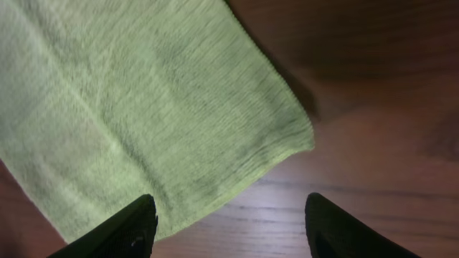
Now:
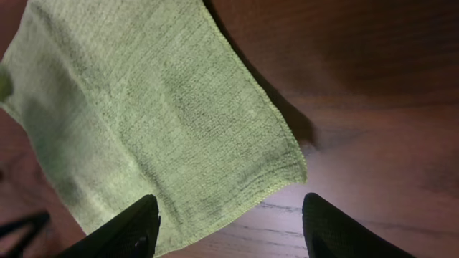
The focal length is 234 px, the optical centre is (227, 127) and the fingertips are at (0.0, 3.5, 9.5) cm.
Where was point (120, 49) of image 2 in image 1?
[103, 16]
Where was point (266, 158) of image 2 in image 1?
[269, 129]
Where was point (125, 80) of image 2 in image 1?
[109, 51]
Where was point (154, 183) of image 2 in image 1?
[140, 165]
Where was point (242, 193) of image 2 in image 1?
[242, 168]
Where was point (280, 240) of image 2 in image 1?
[278, 218]
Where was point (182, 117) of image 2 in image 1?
[175, 91]
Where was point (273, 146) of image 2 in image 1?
[277, 116]
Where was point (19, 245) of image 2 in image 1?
out of view
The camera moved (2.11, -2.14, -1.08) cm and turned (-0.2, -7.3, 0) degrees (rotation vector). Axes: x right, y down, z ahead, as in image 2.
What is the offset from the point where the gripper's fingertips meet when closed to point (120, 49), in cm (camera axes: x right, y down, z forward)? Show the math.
Match in image 1: (103, 16)
Lens distortion: small
With the camera's turn undone = (103, 16) rotated by (0.2, 7.3, 0) degrees = (139, 21)
Disparity in y = 21 − 49 = -28 px
Pixels from centre = 21 − 127 = -106 px
Depth = (focal length × move down − pixels from centre × move ahead) ÷ disparity = (234 × (-2.14) − (-106) × (-1.08)) ÷ (-28) = (-500.76 − 114.48) ÷ (-28) = -615.24 ÷ (-28) = 22.0 cm
Right of the camera ≈ -10.1 cm
Down from the camera ≈ -7.5 cm
From the fingertips = (right, down, depth) − fingertips = (-10.1, -7.5, 22.0) − (0.0, 3.5, 9.5) = (-10.1, -11.0, 12.5) cm
Between the fingers? no
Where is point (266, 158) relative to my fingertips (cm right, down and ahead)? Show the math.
Match in image 1: (269, 129)
Lens distortion: small
With the camera's turn undone = (269, 129) rotated by (0.2, 7.3, 0) degrees = (301, 128)
Disparity in x = 301 − 266 = 35 px
Pixels from centre = 301 − 227 = 74 px
Depth = (focal length × move right − pixels from centre × move ahead) ÷ disparity = (234 × 2.11 − 74 × (-1.08)) ÷ 35 = (493.74 − (-79.92)) ÷ 35 = 573.66 ÷ 35 = 16.4 cm
Right of the camera = (x − centre x) × depth ÷ focal length = (266 − 227) × 16.4 ÷ 234 = 2.7 cm
Down from the camera = (y − centre y) × depth ÷ focal length = (158 − 127) × 16.4 ÷ 234 = 2.2 cm
From the fingertips = (right, down, depth) − fingertips = (2.7, 2.2, 16.4) − (0.0, 3.5, 9.5) = (2.7, -1.3, 6.9) cm
Between the fingers? no
